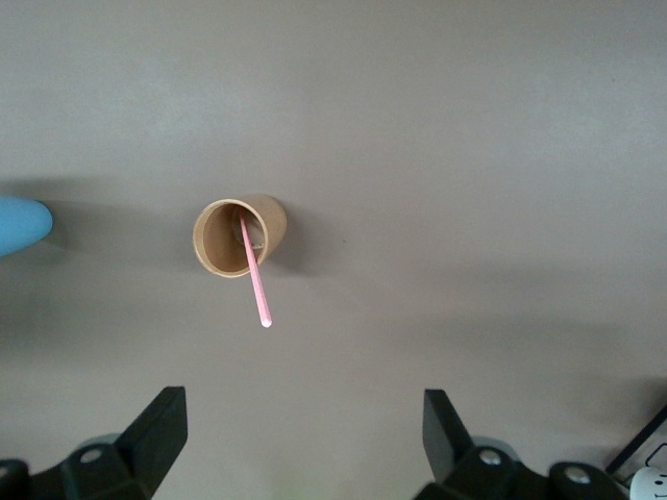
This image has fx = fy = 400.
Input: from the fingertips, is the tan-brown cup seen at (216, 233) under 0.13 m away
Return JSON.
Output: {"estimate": false}
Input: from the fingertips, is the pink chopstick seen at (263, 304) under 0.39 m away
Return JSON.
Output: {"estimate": true}
